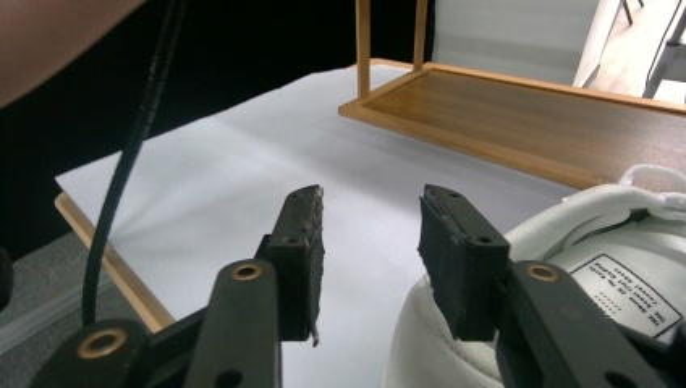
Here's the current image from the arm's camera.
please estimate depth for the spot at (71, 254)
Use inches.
47.0 inches
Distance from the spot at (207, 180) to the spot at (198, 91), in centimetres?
97.4 centimetres
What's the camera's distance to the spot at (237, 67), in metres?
1.264 metres
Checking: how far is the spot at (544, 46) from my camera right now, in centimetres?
163.1 centimetres
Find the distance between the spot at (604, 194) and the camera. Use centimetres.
13.5 centimetres
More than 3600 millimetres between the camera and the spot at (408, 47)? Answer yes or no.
No
